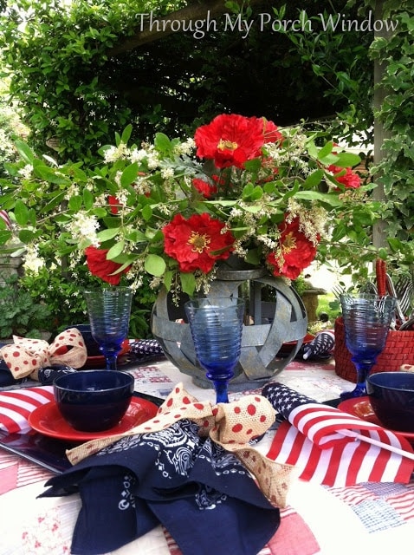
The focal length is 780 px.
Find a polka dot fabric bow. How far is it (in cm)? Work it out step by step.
Position in the image: (219, 430)
Endpoints: (67, 451), (290, 466)
Apparent size = √((290 − 67)² + (466 − 451)²) = 224 px
Real size ≈ 31.8 cm
Depth = focal length × real size / apparent size = 780 × 31.8 / 224 = 110.7 cm
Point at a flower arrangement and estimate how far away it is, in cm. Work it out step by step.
Position in the image: (218, 203)
Endpoints: (83, 244), (353, 172)
Apparent size = √((353 − 83)² + (244 − 172)²) = 279 px
Real size ≈ 49.1 cm
Depth = focal length × real size / apparent size = 780 × 49.1 / 279 = 137.3 cm
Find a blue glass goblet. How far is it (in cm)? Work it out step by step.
Position in the image: (216, 338)
Endpoints: (213, 298), (223, 401)
Apparent size = √((223 − 213)² + (401 − 298)²) = 103 px
Real size ≈ 16.1 cm
Depth = focal length × real size / apparent size = 780 × 16.1 / 103 = 121.9 cm
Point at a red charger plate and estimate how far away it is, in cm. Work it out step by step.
Position in the image: (66, 432)
Endpoints: (29, 425), (156, 413)
Apparent size = √((156 − 29)² + (425 − 413)²) = 128 px
Real size ≈ 19.6 cm
Depth = focal length × real size / apparent size = 780 × 19.6 / 128 = 119.4 cm
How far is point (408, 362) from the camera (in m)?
1.441
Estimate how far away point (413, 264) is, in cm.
158.7
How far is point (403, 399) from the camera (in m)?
1.125
